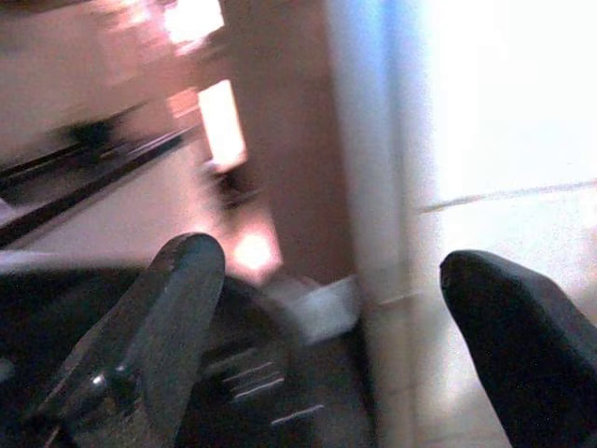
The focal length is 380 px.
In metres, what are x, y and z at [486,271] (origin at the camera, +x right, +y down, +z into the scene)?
(0.040, 0.010, 0.082)

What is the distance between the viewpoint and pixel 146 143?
918 mm

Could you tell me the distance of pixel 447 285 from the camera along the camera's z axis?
100 millimetres

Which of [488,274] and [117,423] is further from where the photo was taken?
[488,274]

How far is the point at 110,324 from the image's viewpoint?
0.209ft

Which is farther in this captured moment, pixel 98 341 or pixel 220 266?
pixel 220 266

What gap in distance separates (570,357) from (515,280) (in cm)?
1.7

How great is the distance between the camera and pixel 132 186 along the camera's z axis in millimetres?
876

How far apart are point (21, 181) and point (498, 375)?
1.046 m

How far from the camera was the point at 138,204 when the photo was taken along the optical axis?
34.45 inches

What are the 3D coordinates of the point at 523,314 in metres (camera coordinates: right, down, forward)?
(0.041, 0.017, 0.070)

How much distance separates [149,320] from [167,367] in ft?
0.035

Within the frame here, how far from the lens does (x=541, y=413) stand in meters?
0.066

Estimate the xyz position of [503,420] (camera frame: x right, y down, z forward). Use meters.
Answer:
(0.040, 0.039, 0.075)

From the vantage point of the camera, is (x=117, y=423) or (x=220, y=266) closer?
(x=117, y=423)

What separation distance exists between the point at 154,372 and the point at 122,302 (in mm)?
15

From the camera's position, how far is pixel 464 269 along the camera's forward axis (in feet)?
0.300

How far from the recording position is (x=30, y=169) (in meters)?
0.878

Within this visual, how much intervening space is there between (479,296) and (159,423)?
7.0 centimetres

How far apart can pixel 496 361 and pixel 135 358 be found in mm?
69

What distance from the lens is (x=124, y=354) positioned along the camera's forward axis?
2.28 inches
